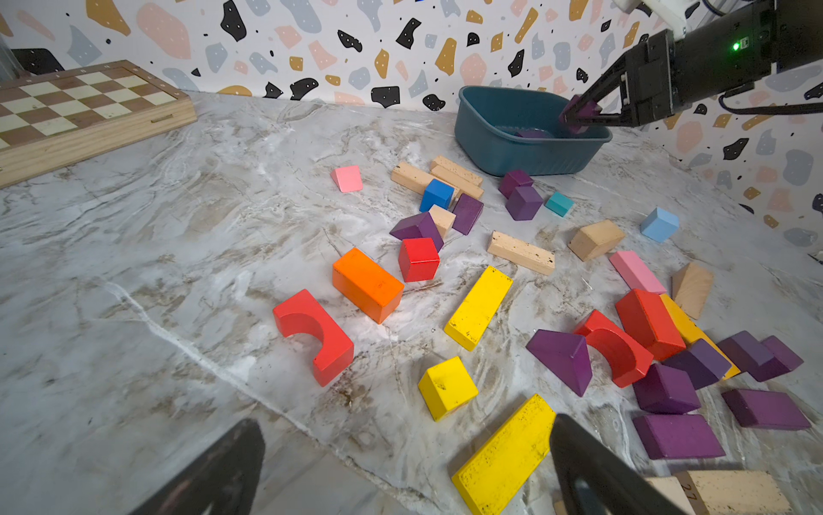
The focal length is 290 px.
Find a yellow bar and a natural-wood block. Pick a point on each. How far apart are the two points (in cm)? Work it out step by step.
Yellow bar: pixel (692, 333), depth ≈ 29.3 cm
Natural-wood block: pixel (507, 247), depth ≈ 32.1 cm
Gap in the image plane ≈ 19.8 cm
Depth gap = 32.1 − 29.3 = 2.8 cm
Total distance = √(gap in the image plane² + depth gap²) = √(19.8² + 2.8²) = 20.0 cm
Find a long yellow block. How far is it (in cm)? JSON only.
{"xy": [490, 480], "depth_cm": 17.8}
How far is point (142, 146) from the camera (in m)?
0.317
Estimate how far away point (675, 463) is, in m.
0.222
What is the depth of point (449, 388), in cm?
19.3
